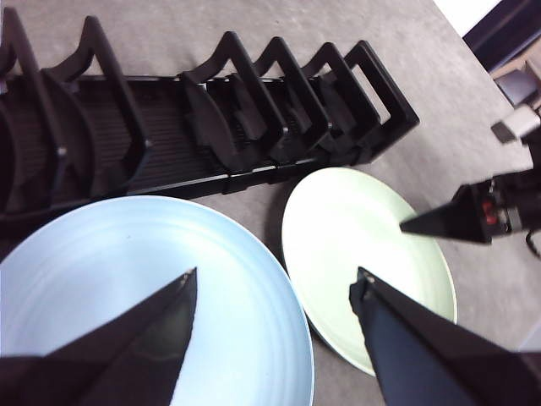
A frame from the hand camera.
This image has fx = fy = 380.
> How much do the fingers need to go left or right to get in line with the plate near 110,253?
left by 4.5 in
> How much do the fingers need to go left or right to get in line with the black rack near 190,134?
left by 3.0 in
> How big a vertical shift, in the gripper's own frame, aims the gripper at the black rack?
up by 0.4 in
